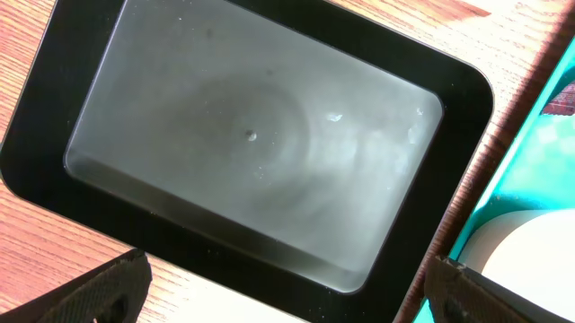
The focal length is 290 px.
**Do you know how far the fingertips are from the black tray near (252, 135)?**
I'd put it at 14.0 cm.

